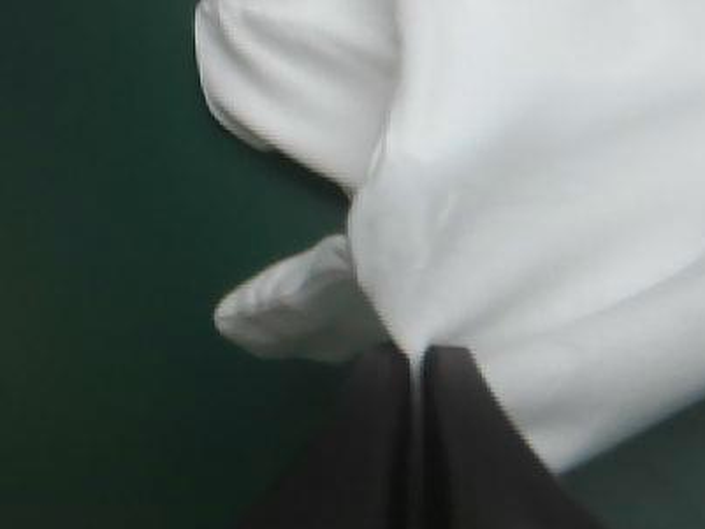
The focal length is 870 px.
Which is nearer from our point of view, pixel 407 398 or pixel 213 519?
pixel 407 398

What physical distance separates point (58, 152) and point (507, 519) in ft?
0.97

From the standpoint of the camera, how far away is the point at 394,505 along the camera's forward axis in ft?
0.30

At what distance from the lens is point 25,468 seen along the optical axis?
11.76 inches

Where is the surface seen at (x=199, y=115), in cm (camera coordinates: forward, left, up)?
(33.4, 5.8, 5.7)

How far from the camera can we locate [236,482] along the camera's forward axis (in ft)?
0.93

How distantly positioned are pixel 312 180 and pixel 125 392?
95 millimetres

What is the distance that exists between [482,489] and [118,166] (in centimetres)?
27.4

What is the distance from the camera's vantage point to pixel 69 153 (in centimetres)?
33.7

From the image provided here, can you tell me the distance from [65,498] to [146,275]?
75mm

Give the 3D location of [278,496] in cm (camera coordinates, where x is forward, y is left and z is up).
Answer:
(8.3, 0.7, -2.1)

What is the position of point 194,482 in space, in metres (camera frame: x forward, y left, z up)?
(0.289, 0.049, -0.068)

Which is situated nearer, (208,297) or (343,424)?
(343,424)

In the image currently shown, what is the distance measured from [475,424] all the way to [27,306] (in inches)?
10.10

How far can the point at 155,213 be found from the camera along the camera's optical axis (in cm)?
32.2

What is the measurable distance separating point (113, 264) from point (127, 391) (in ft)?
0.15

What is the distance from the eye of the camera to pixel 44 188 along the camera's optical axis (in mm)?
333

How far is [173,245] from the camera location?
0.32m

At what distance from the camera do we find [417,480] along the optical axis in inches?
4.57

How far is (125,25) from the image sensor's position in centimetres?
35.3

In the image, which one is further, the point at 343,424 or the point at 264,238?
the point at 264,238
